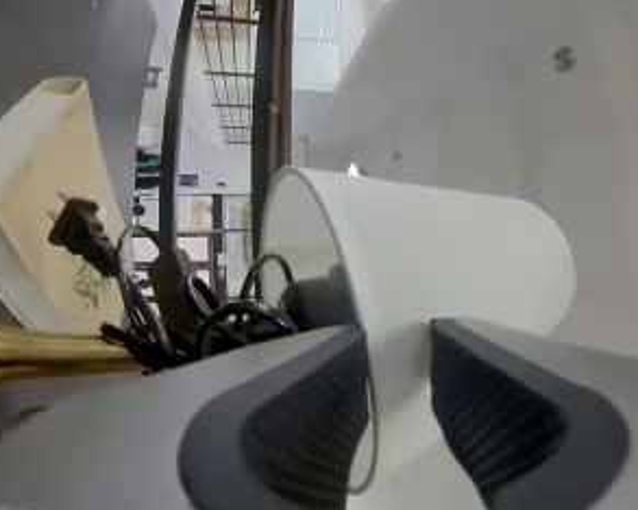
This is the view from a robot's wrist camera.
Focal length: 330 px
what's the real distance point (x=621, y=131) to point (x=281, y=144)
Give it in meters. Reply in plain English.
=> Measured in 3D, the distance from point (x=621, y=131) to point (x=281, y=144) is 2.52 meters.
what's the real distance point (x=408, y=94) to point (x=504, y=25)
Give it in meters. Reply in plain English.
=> Measured in 3D, the distance from point (x=408, y=94) to point (x=504, y=25) is 1.65 meters.
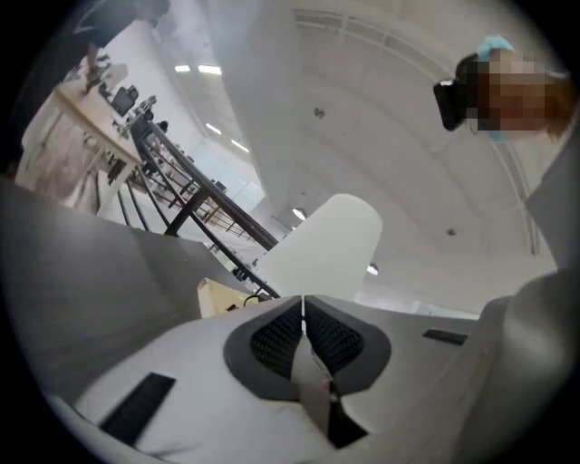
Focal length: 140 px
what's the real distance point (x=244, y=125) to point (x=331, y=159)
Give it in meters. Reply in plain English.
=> Measured in 3D, the distance from point (x=244, y=125) to point (x=331, y=159) is 2.09 meters.
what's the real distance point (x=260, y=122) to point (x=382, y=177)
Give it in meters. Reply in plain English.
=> Measured in 3D, the distance from point (x=260, y=122) to point (x=382, y=177) is 2.65 meters.
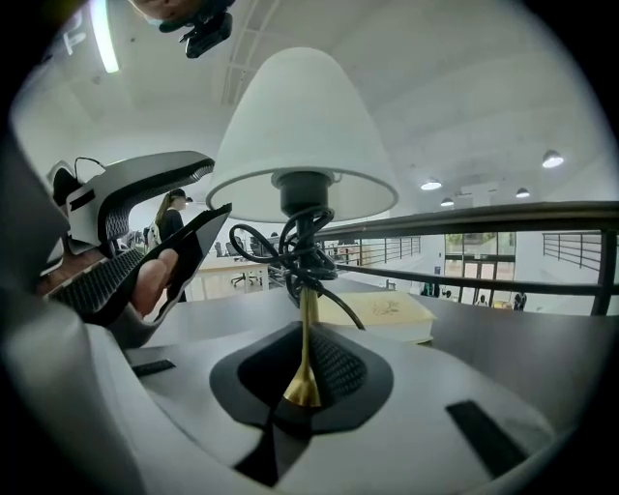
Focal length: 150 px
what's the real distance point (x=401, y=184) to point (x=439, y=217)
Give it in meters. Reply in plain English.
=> Measured in 3D, the distance from point (x=401, y=184) to point (x=439, y=217) is 5.01 meters.
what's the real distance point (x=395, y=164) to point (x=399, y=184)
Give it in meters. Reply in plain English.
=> Measured in 3D, the distance from point (x=395, y=164) to point (x=399, y=184) is 0.97 meters.
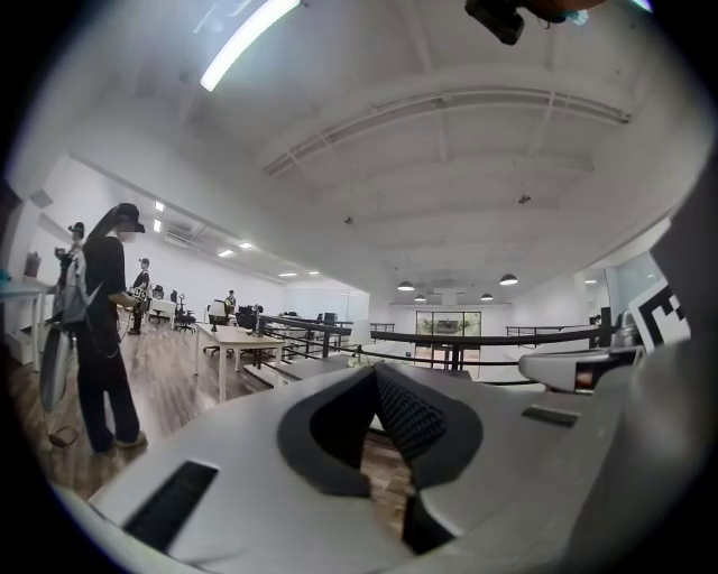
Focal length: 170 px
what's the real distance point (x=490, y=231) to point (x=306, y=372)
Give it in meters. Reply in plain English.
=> Measured in 3D, the distance from point (x=490, y=231) to point (x=306, y=372) is 4.63 meters.
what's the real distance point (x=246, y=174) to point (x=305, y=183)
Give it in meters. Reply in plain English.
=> Measured in 3D, the distance from point (x=246, y=174) to point (x=305, y=183) is 1.03 meters.
